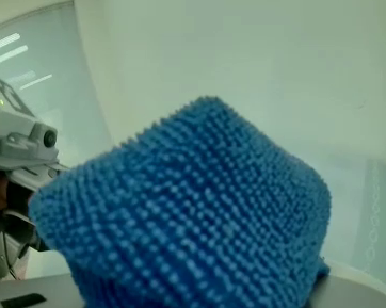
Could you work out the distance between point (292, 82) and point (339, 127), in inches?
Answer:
About 5.9in.
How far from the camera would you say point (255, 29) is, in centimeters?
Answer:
About 35.4cm.
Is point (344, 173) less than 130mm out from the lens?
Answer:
No.
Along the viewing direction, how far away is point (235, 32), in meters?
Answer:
About 0.405m.
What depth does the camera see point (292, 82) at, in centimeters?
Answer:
About 33.6cm.
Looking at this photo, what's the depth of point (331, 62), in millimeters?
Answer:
About 245mm.
